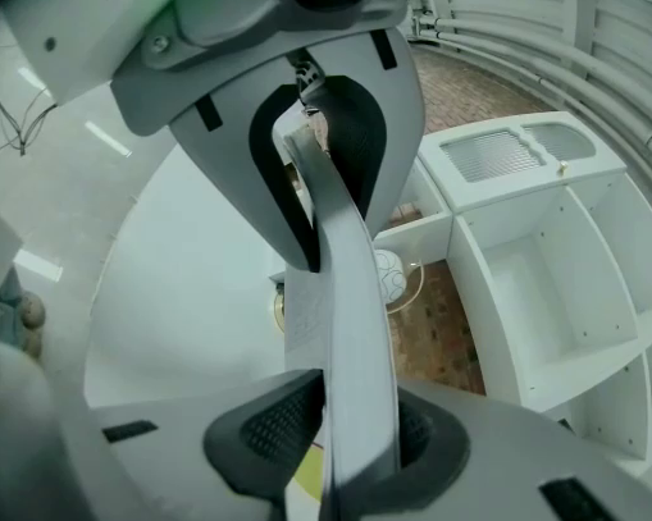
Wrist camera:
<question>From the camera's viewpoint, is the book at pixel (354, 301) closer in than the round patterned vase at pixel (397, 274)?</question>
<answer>yes</answer>
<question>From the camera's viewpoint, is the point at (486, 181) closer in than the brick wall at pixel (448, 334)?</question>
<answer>yes</answer>
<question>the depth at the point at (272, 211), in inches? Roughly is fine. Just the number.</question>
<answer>3</answer>
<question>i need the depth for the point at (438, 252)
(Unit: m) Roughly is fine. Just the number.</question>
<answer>0.51</answer>
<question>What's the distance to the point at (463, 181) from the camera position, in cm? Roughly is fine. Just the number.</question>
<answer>37</answer>
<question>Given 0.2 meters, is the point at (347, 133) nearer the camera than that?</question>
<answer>yes</answer>
